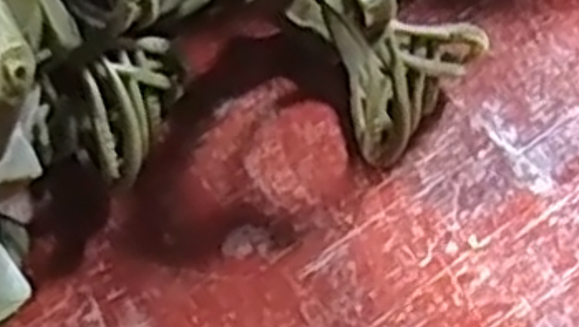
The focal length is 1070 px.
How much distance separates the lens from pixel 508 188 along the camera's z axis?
18.1 centimetres

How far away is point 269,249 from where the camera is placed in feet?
0.60

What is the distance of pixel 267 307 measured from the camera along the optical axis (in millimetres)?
179

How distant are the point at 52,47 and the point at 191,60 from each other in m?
0.04

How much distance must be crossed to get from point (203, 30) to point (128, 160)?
0.04m

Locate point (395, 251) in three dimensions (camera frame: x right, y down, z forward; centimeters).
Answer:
(1.8, 1.5, 18.0)

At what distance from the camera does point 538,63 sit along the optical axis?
19.0 centimetres

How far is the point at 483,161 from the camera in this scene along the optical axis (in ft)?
0.60

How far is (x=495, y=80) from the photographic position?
19.0 cm

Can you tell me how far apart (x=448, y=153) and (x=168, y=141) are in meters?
0.05

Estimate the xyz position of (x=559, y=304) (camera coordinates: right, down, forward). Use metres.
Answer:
(0.044, 0.023, 0.171)

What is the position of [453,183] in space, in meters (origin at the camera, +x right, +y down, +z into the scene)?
(0.028, 0.003, 0.183)

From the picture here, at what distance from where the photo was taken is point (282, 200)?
0.19m

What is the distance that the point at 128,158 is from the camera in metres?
0.18

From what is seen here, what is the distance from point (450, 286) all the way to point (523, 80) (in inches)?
1.61

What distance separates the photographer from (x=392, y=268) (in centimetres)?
17.8

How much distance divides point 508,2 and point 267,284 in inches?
2.71

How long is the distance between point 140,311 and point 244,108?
1.60 inches
